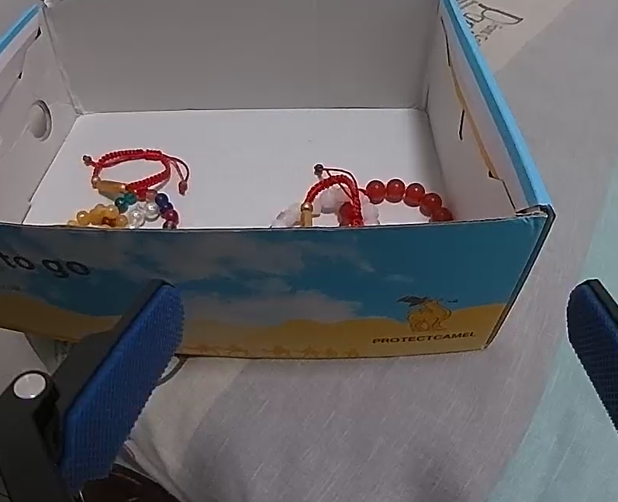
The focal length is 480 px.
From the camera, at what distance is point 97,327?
0.25m

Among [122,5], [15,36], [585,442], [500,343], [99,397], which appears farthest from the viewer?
[122,5]

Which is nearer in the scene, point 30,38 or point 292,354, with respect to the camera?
point 292,354

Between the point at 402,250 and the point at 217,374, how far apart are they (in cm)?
14.2

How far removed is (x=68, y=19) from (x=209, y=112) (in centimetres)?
15.2

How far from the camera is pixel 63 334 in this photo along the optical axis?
0.874 feet

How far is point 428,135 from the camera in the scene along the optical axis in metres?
0.36

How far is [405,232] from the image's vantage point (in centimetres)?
16.8

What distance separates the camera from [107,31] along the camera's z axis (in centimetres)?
34.0

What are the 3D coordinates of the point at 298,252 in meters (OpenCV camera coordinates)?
(-0.004, 0.000, 0.179)

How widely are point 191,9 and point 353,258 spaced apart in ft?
0.85

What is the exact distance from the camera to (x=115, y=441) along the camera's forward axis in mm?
82

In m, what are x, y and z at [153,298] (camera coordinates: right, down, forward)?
(-0.035, 0.012, 0.104)

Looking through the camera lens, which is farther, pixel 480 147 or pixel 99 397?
pixel 480 147

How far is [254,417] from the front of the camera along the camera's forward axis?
24.8 centimetres

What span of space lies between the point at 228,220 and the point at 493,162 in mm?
181

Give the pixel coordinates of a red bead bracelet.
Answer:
[407, 197]

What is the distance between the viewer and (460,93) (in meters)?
0.26
